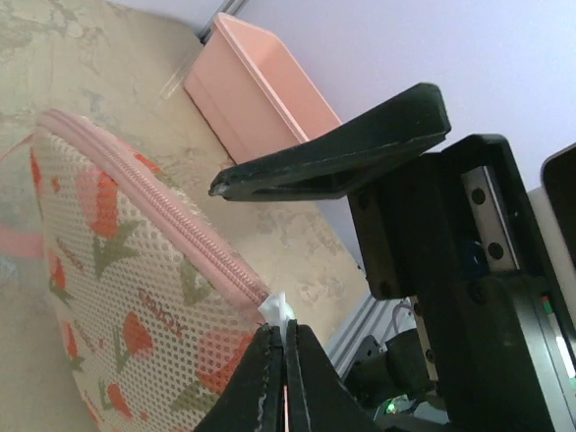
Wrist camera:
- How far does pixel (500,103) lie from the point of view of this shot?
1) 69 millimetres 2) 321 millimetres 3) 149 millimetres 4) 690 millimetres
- 4) 690 millimetres
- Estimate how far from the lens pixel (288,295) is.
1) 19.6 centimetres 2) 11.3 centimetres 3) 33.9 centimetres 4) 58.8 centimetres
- 4) 58.8 centimetres
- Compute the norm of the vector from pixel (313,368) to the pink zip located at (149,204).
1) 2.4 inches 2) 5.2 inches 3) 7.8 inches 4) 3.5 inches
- 4) 3.5 inches
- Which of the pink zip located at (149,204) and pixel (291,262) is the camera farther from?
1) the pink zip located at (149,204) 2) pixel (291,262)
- 2) pixel (291,262)
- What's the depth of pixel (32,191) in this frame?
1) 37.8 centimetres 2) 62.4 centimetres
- 1) 37.8 centimetres
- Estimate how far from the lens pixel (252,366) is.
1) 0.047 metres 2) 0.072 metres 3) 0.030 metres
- 2) 0.072 metres
